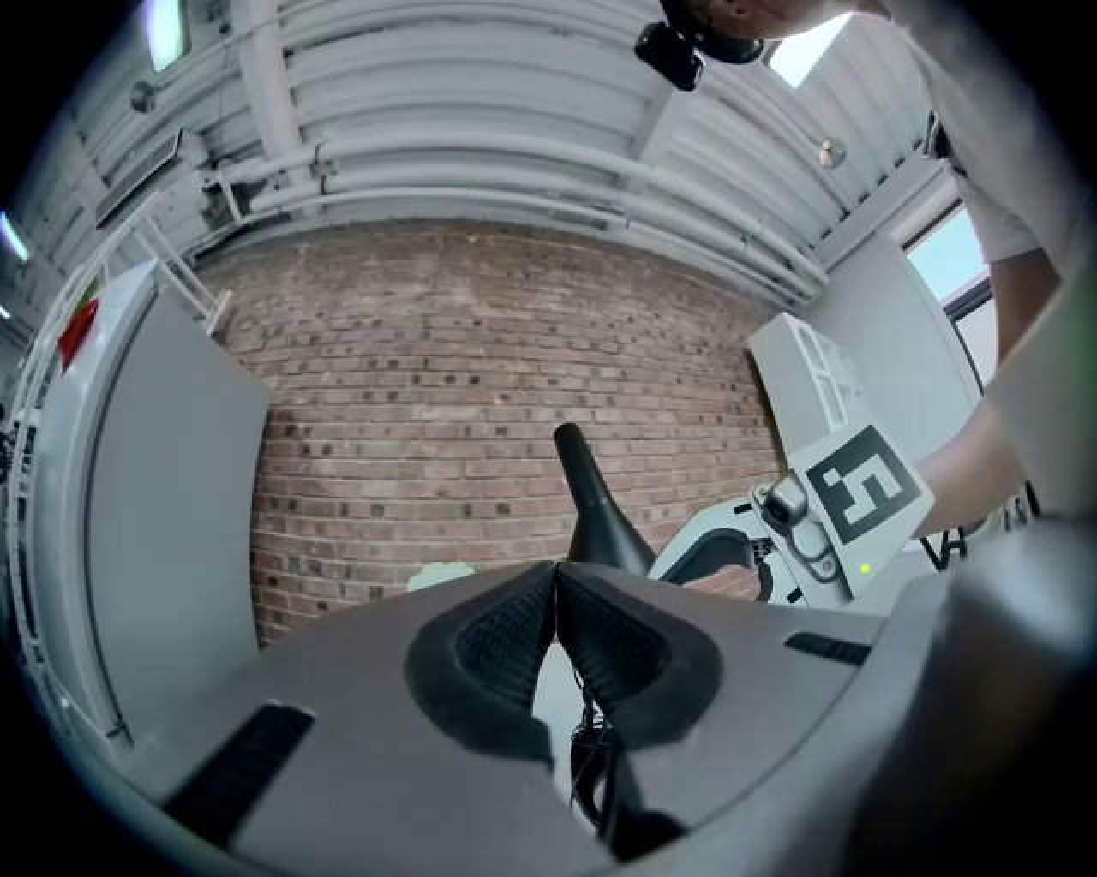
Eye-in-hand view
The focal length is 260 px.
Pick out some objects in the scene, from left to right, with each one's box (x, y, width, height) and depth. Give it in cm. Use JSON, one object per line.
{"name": "pale green object", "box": [408, 562, 69, 29], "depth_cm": 42.0}
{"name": "black tapered plastic object", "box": [554, 423, 102, 153], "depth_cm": 25.2}

